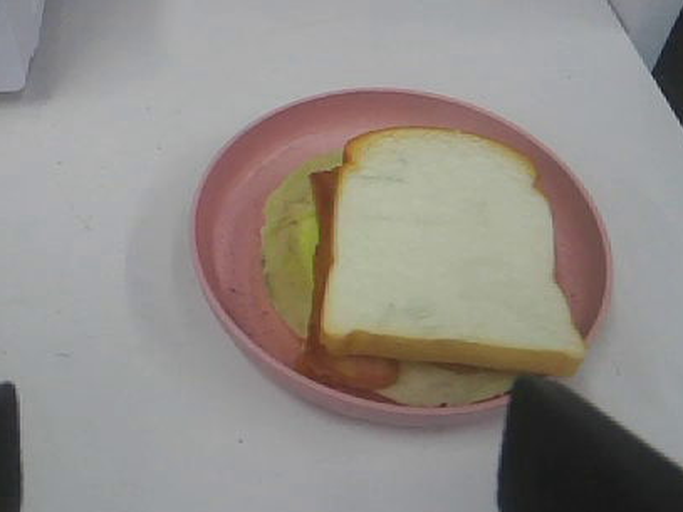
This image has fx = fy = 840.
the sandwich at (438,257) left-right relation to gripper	right
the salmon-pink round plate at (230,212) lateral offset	0.4 inches left
